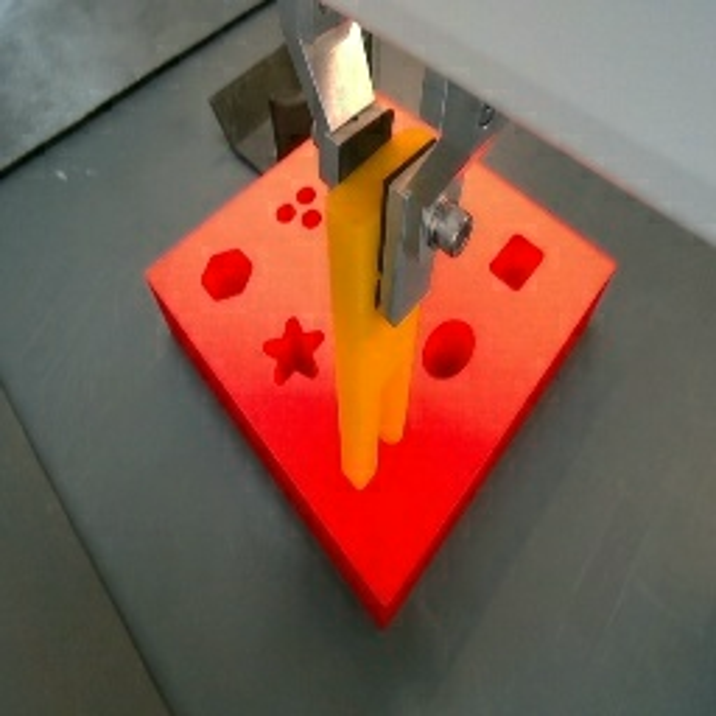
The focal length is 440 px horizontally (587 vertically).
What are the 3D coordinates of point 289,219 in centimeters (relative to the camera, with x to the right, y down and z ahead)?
(-4.6, -8.0, 33.2)

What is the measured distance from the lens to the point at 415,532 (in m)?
0.222

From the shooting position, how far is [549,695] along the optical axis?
23.0 cm

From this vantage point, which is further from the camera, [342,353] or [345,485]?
[345,485]

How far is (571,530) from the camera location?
265 mm

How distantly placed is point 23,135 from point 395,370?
45.8 centimetres

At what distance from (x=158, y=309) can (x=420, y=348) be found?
0.216 metres

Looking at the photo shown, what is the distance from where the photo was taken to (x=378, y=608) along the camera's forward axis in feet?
0.717

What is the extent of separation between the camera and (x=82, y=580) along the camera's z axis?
0.818ft

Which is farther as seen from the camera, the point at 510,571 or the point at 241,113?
the point at 241,113

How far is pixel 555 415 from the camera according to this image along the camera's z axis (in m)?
0.298

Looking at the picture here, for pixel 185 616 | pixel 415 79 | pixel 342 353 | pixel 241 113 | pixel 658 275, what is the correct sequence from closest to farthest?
1. pixel 342 353
2. pixel 185 616
3. pixel 658 275
4. pixel 241 113
5. pixel 415 79

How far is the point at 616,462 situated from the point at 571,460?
1.12 inches

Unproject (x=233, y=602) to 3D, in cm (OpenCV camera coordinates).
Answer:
(-6.8, 10.6, 25.5)

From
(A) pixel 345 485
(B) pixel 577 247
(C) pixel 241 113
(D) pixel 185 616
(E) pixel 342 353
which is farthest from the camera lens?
(C) pixel 241 113

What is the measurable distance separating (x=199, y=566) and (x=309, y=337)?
12.4 centimetres

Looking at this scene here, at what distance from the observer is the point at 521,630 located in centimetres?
24.3

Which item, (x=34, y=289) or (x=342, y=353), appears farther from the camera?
(x=34, y=289)

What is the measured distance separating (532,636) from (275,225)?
10.07 inches

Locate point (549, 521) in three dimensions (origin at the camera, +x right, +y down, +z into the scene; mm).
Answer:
(123, 74, 268)

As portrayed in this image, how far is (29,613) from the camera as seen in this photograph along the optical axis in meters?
0.226

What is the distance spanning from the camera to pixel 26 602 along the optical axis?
0.750 feet

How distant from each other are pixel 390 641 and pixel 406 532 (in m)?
0.057
